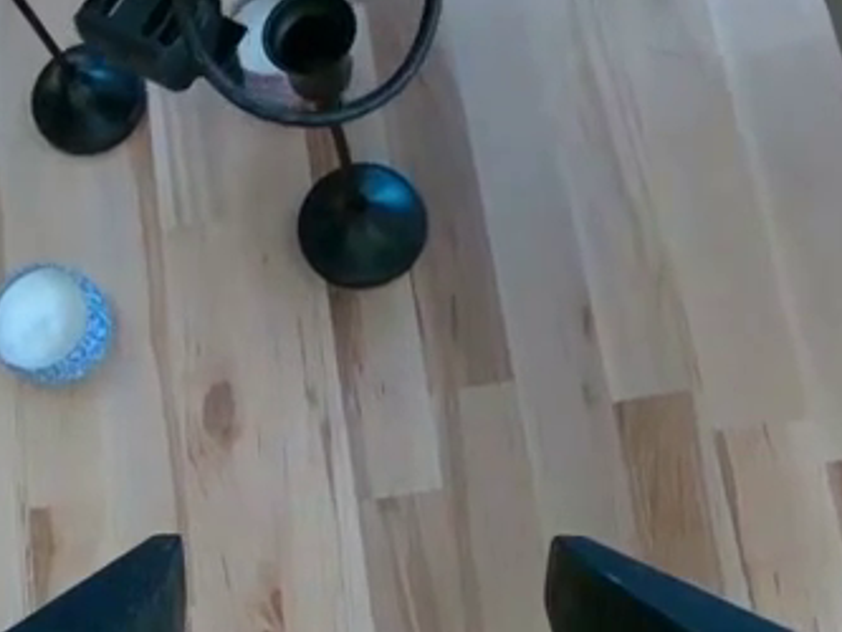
<question>Are both of these false from the camera's view: 'the blue-patterned tealight at pixel x=49, y=307 is right of the gripper' and 'the gripper is left of the blue-patterned tealight at pixel x=49, y=307'?</question>
<answer>yes</answer>
<question>If this photo were mirrored left to right, would the part of the candle stick holder at pixel x=89, y=97 end up on the right half?</question>
<answer>yes</answer>
